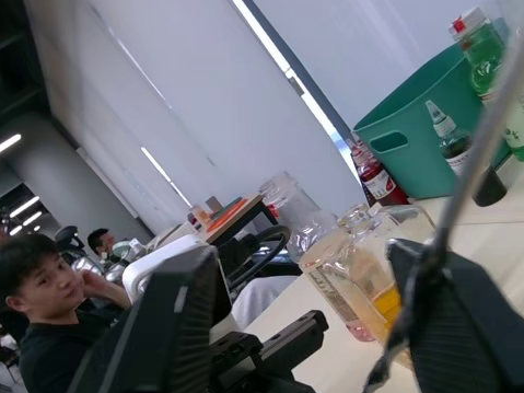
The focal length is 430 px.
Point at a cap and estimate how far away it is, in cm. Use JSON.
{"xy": [472, 19], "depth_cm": 50.3}
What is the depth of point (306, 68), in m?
1.362
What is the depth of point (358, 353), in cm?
44.0
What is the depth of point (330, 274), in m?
0.368
